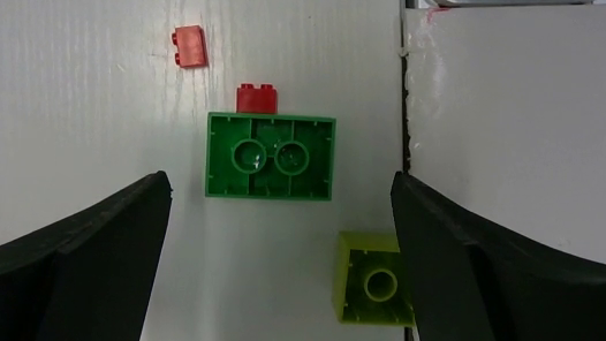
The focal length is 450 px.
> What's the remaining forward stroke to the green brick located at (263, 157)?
0.8 inches
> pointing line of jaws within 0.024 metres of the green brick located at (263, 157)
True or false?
true
